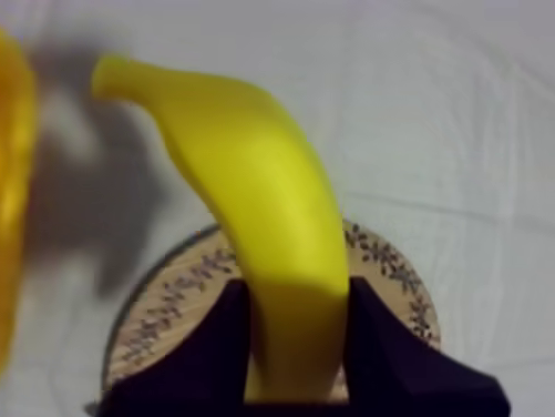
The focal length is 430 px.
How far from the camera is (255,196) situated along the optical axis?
111 millimetres

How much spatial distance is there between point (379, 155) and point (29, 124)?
299mm

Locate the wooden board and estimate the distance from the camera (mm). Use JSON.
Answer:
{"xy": [172, 312], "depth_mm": 318}

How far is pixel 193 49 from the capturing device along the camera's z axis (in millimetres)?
332

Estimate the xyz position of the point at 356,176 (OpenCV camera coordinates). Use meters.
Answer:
(0.071, -0.029, 0.383)

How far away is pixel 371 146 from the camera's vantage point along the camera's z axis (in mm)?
389

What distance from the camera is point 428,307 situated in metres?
0.400

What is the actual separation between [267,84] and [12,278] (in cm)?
25.2

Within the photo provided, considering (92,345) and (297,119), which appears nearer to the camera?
(92,345)

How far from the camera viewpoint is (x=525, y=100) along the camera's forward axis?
47.5 centimetres

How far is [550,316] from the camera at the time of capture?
49.0cm

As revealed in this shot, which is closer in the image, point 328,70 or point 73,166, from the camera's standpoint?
point 73,166

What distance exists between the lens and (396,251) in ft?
1.271

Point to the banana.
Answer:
[249,189]

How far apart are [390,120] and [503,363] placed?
33.2cm

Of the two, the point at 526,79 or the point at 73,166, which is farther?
the point at 526,79

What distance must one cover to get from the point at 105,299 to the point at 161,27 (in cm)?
22.4

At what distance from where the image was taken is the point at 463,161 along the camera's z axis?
431mm

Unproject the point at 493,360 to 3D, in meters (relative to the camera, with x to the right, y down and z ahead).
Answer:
(0.261, 0.185, 0.448)
